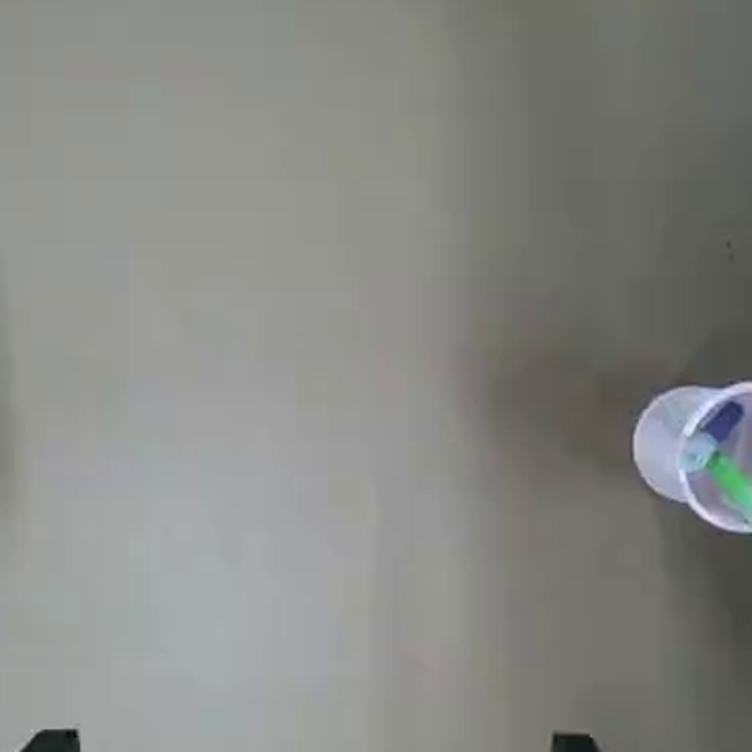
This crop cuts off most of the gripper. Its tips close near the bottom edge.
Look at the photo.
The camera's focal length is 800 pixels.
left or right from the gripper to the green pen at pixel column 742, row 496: Right
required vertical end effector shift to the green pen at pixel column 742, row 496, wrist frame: Up by 0.3 cm
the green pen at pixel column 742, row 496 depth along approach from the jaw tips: 32.9 cm
